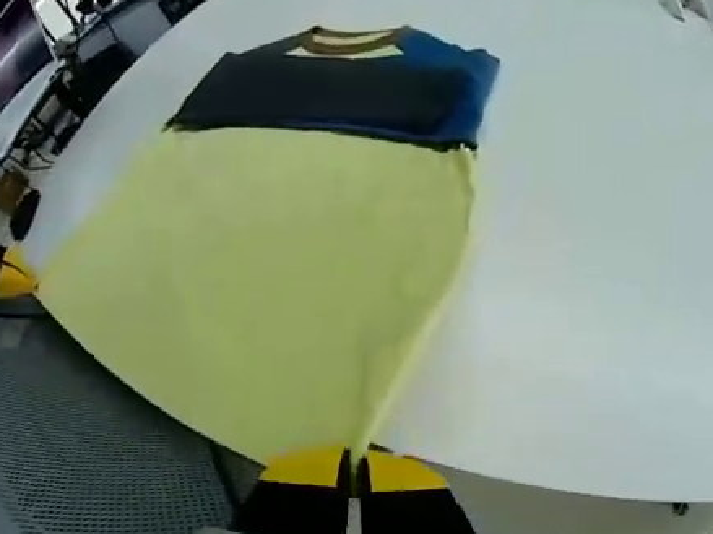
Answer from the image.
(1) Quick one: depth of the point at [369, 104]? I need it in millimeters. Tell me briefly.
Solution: About 276 mm.
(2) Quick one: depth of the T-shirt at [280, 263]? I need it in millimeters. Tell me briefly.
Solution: About 203 mm.
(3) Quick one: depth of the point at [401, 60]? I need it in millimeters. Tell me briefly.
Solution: About 300 mm.
